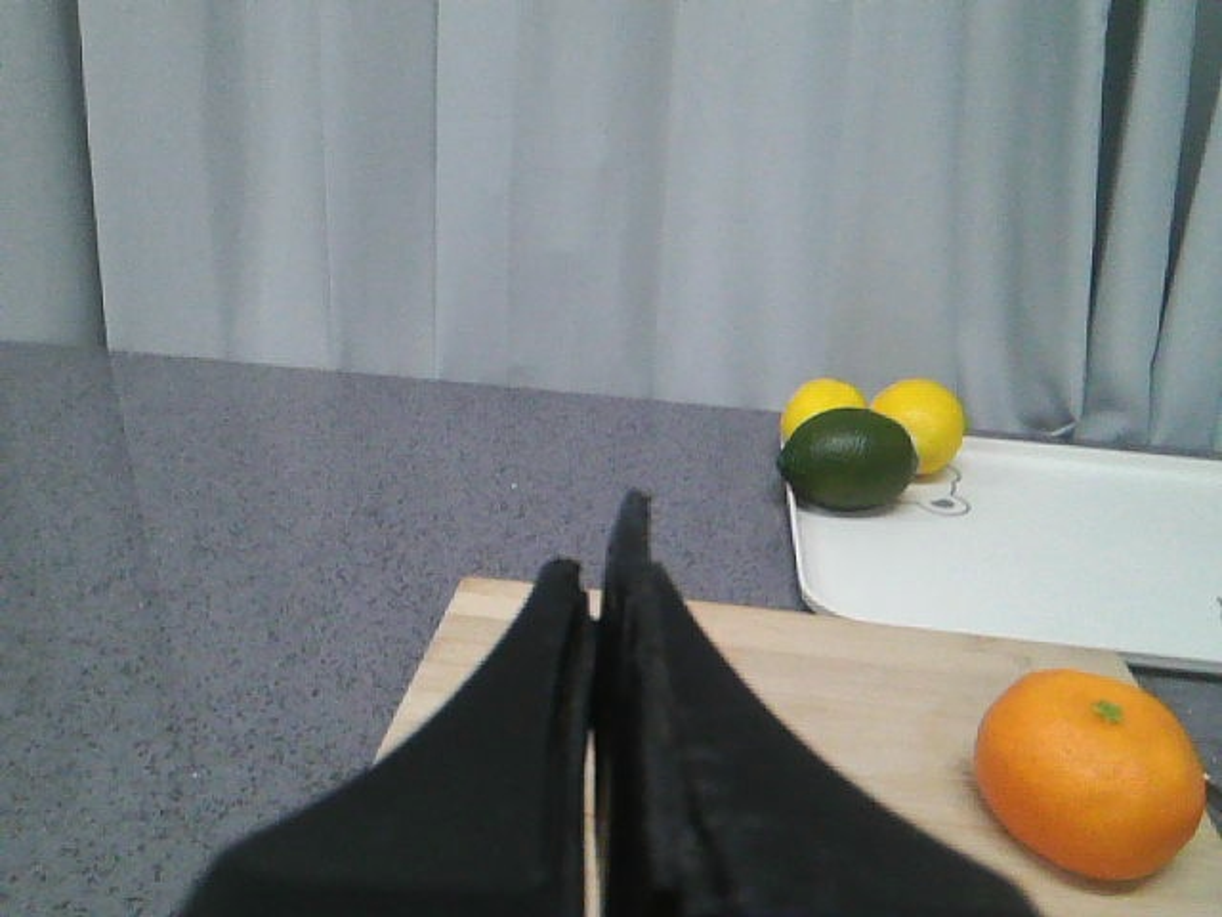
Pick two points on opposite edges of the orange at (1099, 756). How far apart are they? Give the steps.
Actual span ≈ 7.1 cm
Opposite edges: (1040, 852), (1141, 690)
Span in pixels = √((1141 - 1040)² + (852 - 690)²) = 191 px
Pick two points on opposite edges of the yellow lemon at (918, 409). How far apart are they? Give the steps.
Actual span ≈ 6.6 cm
Opposite edges: (899, 381), (951, 456)
Span in pixels = √((951 - 899)² + (456 - 381)²) = 91 px
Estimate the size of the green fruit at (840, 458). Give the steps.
Actual span ≈ 8.7 cm
Opposite edges: (778, 458), (917, 458)
Span in pixels = 917 - 778 = 139 px
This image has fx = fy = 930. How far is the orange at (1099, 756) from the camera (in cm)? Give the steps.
Depth = focal length × actual span / span in pixels = 930 × 7.1 / 191 = 34.6 cm
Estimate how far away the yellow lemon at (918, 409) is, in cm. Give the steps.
Depth = focal length × actual span / span in pixels = 930 × 6.6 / 91 = 67.5 cm
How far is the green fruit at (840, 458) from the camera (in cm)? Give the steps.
Depth = focal length × actual span / span in pixels = 930 × 8.7 / 139 = 58.2 cm
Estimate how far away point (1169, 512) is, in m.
0.64
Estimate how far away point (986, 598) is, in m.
0.53
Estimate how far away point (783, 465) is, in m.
0.61
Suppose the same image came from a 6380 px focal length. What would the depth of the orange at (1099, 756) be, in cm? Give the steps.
Depth = focal length × actual span / span in pixels = 6380 × 7.1 / 191 = 237.2 cm
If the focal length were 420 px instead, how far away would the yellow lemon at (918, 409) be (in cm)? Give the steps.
Depth = focal length × actual span / span in pixels = 420 × 6.6 / 91 = 30.5 cm
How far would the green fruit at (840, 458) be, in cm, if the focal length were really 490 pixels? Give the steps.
Depth = focal length × actual span / span in pixels = 490 × 8.7 / 139 = 30.7 cm
